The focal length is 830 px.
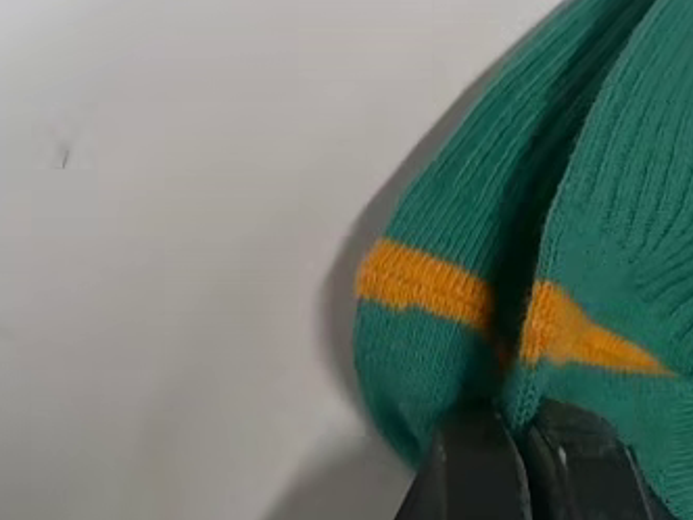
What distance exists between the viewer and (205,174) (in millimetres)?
109

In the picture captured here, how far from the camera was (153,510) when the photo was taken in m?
0.091

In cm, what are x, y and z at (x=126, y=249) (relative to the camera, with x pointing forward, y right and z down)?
(10.2, -2.6, -0.1)

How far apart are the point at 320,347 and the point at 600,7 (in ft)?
0.218

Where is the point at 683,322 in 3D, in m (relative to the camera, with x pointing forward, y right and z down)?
(0.107, 0.046, 0.008)

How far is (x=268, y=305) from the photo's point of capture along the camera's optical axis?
10.4 centimetres

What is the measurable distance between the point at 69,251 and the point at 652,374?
2.90 inches

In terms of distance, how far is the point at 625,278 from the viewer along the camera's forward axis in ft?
0.345

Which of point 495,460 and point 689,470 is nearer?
point 495,460

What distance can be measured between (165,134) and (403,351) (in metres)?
0.042

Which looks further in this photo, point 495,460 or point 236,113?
point 236,113

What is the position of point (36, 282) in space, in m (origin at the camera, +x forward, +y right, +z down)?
(0.097, -0.035, 0.003)

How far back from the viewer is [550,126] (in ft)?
0.357

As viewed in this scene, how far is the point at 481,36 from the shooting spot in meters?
0.134

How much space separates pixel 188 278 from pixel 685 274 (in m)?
0.065

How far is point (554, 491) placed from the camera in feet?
0.226

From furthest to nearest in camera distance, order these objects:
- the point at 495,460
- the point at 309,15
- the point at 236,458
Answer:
the point at 309,15, the point at 236,458, the point at 495,460

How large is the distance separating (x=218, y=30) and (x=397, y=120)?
2.8 cm

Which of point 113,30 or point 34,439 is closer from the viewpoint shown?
point 34,439

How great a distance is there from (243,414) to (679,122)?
71mm

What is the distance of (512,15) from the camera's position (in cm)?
13.9

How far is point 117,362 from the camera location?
9.6 centimetres

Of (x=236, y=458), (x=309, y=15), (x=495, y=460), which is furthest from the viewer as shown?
(x=309, y=15)
